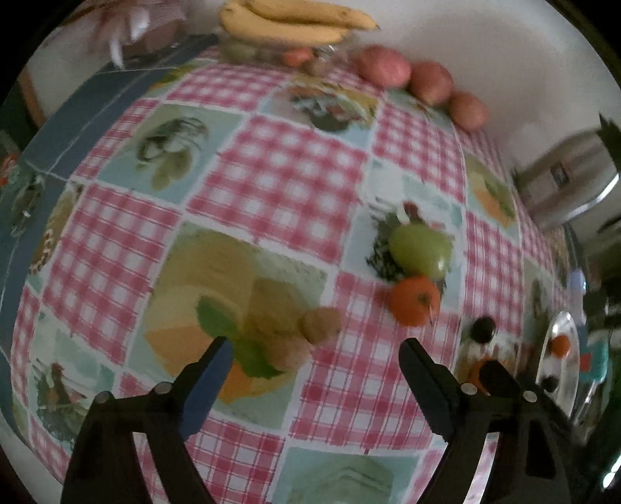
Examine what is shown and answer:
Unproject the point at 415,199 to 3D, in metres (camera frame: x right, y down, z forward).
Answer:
(0.097, -0.070, 0.206)

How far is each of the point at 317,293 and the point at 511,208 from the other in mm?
320

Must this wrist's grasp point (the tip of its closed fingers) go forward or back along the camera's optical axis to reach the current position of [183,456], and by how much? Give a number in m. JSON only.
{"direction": "back", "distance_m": 0.090}

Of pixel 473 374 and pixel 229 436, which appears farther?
pixel 473 374

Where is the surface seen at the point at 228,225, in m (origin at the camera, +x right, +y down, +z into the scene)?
(-0.062, -0.034, 0.161)

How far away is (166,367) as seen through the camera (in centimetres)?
12.6

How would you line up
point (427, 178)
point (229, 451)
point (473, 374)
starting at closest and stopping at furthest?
1. point (229, 451)
2. point (473, 374)
3. point (427, 178)

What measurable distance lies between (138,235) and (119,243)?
1.9cm

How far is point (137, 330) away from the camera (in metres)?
0.13

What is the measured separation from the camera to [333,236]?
17.7 centimetres

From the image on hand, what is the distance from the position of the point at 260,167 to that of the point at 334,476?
24.9 centimetres

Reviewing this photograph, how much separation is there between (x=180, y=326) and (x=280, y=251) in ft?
0.28

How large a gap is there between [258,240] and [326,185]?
7.4 cm

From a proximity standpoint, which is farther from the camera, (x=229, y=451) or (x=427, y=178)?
(x=427, y=178)

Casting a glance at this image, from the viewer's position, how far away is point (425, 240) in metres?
0.15

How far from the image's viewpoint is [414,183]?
0.21 meters

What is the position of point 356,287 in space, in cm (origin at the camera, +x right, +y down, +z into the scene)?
(3.0, 1.0, 17.0)

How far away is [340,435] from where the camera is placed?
0.452ft

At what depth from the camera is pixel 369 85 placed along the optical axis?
0.26m

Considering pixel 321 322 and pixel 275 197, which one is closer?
pixel 321 322

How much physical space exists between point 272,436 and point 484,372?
0.15 metres

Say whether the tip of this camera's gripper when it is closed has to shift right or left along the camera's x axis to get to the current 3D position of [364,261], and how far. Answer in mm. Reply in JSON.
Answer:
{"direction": "right", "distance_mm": 38}

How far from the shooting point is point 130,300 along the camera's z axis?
131 millimetres

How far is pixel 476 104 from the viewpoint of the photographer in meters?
0.24

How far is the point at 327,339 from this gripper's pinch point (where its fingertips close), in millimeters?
13

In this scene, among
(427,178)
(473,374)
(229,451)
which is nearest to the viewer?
(229,451)

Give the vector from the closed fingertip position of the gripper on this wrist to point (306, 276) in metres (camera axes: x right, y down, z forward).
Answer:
(-0.006, -0.032, 0.033)
